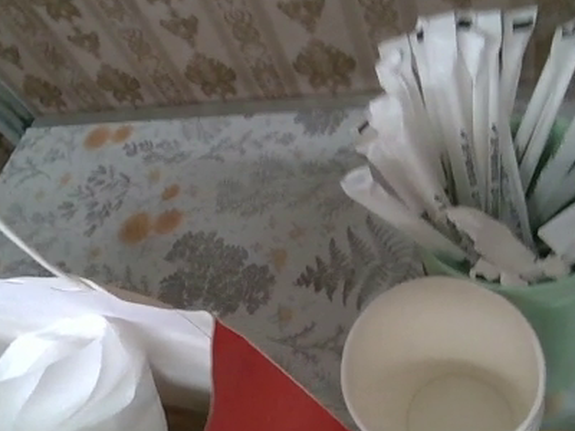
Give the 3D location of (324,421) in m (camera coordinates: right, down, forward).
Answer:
(0.017, 0.099, 0.266)

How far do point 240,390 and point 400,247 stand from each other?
1.006ft

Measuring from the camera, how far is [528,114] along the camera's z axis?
299 mm

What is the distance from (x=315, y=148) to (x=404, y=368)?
29.8cm

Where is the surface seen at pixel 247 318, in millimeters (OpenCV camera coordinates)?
(-35, 90, 487)

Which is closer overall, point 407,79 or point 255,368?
point 255,368

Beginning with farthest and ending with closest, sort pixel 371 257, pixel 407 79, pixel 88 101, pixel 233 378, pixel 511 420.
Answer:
pixel 88 101, pixel 371 257, pixel 511 420, pixel 407 79, pixel 233 378

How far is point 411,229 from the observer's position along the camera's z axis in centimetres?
27.5

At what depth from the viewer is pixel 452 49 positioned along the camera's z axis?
10.79 inches

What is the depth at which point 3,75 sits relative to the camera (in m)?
0.773

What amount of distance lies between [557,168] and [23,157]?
0.673 m

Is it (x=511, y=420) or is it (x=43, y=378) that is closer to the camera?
(x=43, y=378)

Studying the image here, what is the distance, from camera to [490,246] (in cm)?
23.1

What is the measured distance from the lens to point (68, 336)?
264 millimetres

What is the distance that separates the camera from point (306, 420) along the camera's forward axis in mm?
247

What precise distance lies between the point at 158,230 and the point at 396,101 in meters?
0.381

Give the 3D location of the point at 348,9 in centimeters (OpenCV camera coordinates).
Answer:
(5.5, -18.9, 53.3)

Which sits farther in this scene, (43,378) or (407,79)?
(407,79)

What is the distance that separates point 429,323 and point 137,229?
0.384 meters

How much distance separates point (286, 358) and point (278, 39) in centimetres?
32.5

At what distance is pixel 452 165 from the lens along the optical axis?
11.94 inches

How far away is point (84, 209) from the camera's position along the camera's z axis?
0.644 metres

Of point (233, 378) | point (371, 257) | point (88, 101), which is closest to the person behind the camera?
point (233, 378)
